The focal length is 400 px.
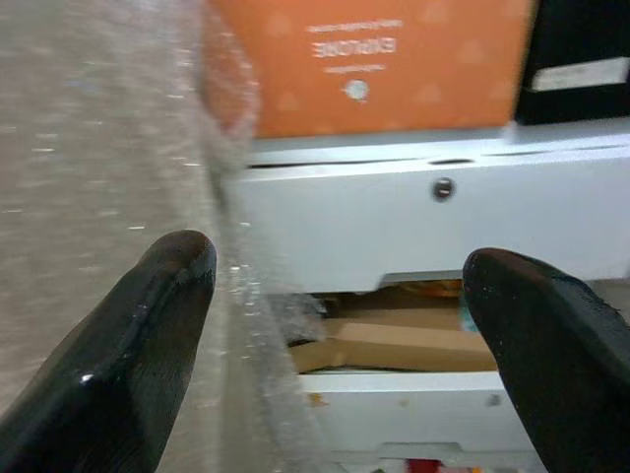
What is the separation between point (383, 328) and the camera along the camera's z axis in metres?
0.532

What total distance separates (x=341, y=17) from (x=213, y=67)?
116 millimetres

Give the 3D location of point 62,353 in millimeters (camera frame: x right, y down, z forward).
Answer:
(-37, 17, 58)

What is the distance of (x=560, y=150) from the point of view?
371 millimetres

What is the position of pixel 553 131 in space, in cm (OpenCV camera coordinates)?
(22.1, -9.8, 37.1)

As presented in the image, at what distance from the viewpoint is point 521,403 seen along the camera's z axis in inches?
3.08

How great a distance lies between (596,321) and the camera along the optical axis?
6.3 centimetres

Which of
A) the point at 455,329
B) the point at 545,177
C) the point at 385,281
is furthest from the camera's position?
the point at 455,329

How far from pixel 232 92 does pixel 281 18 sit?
0.257 ft

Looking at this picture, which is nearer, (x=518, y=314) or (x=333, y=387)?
(x=518, y=314)

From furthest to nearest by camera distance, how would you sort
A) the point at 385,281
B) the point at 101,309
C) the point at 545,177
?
the point at 385,281
the point at 545,177
the point at 101,309

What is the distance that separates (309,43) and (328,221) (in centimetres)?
16.1

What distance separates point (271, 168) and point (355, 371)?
297 millimetres

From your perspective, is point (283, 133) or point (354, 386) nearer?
point (283, 133)

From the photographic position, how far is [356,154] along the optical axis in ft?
1.278

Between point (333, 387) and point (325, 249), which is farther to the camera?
point (333, 387)

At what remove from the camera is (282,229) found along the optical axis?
0.402 m

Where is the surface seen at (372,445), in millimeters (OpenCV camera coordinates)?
(80, 299, 571)

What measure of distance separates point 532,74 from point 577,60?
0.110 feet

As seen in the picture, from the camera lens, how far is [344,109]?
361 millimetres

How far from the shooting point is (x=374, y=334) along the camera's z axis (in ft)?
1.721

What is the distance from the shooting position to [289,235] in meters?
0.406

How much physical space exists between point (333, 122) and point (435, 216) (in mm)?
136
